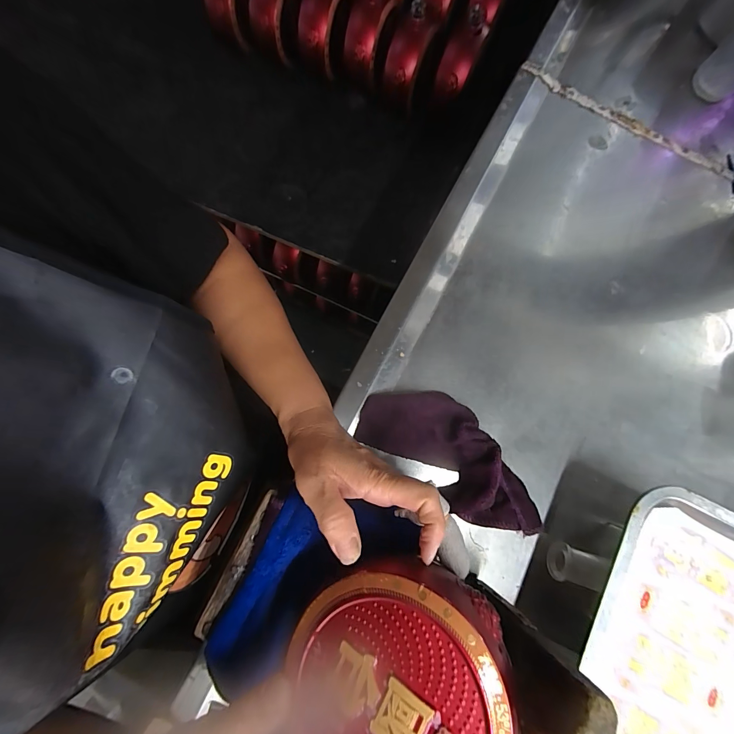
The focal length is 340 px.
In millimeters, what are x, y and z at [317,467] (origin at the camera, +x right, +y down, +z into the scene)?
(-34, 69, 232)

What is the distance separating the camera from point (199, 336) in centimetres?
23.1

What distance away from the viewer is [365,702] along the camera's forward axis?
0.192m

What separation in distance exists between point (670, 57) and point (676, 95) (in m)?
0.062

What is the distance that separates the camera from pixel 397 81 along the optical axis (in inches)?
22.80

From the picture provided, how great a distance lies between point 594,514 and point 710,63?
22.11 inches

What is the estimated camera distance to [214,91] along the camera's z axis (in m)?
0.697

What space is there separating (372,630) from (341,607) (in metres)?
0.022

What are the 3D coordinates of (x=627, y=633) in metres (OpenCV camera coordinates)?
(0.202, 0.207, 0.263)

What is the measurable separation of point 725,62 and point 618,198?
0.532ft

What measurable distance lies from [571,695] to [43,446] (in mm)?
306

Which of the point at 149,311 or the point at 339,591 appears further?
the point at 339,591

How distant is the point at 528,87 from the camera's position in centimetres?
40.3

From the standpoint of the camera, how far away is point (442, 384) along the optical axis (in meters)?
0.343

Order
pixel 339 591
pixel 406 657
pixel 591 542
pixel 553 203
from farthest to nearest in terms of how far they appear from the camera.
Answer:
pixel 553 203
pixel 591 542
pixel 339 591
pixel 406 657

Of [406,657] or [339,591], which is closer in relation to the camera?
[406,657]

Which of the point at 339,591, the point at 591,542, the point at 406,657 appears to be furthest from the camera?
the point at 591,542

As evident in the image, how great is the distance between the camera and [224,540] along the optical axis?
1.122 ft

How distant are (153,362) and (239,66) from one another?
2.594ft

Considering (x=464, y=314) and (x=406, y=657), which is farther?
(x=464, y=314)

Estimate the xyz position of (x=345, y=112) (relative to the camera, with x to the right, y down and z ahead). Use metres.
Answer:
(-0.042, -0.507, 0.675)

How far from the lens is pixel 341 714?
194mm

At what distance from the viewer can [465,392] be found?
1.122ft
